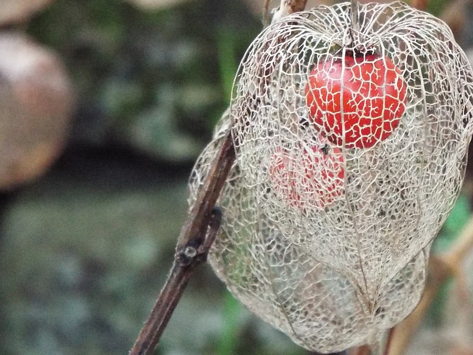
[request] How far does the camera sit from the red berry inside husk at (355, 99)? Roughly is fine.
[reply] 7 inches
[request] Check whether the red berry inside husk at (355, 99) measures more than 1 inch from side to side. Return a boolean.
[reply] false
